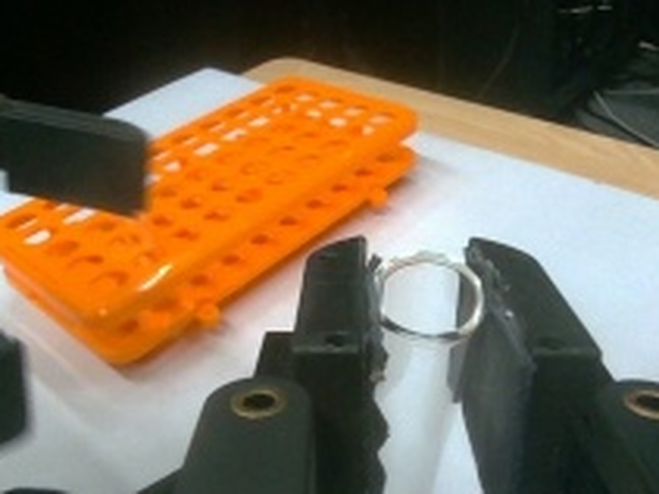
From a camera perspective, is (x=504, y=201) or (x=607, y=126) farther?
(x=607, y=126)

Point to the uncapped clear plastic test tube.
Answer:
(413,404)

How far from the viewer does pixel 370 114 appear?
1.440 ft

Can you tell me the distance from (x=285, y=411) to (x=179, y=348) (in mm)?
292

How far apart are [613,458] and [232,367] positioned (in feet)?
0.927

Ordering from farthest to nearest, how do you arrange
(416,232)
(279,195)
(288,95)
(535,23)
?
1. (535,23)
2. (288,95)
3. (416,232)
4. (279,195)

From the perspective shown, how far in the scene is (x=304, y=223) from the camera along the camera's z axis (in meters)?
0.391

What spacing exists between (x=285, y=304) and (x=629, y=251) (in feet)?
0.630

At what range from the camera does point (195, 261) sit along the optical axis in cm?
33.4

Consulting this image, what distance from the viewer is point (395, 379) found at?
0.089 m

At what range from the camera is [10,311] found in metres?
0.390

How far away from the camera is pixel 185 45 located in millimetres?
1385

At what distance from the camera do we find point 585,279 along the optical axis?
357 mm

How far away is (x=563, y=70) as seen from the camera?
1.719 m

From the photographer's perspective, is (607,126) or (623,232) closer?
(623,232)

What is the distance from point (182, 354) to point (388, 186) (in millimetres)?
184

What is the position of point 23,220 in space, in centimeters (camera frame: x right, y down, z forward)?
(-16.9, -1.5, 37.9)

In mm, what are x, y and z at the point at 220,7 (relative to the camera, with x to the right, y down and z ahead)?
(-229, -504, 1449)
